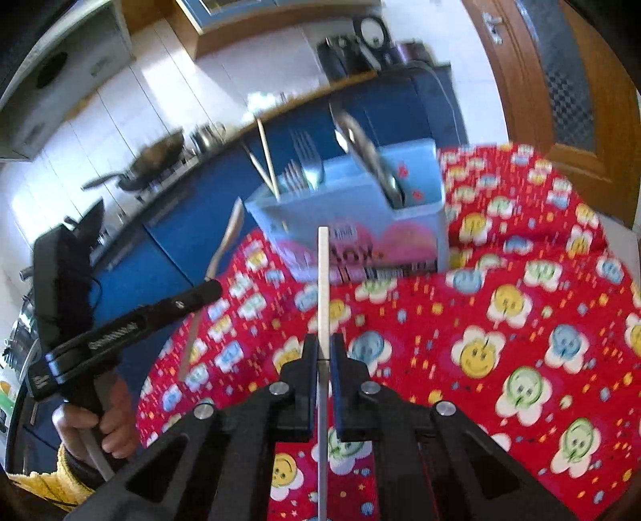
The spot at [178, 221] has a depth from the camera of 62cm.
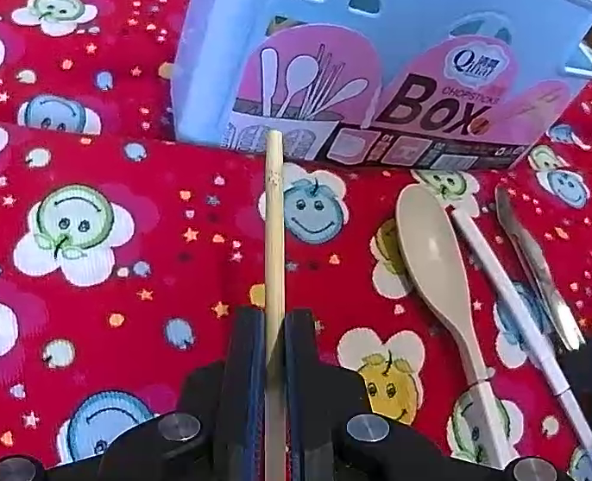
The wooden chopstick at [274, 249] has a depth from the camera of 13cm.
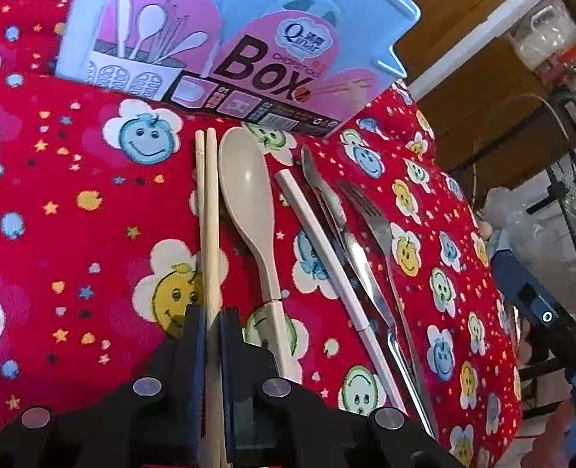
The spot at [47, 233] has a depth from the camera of 10cm.
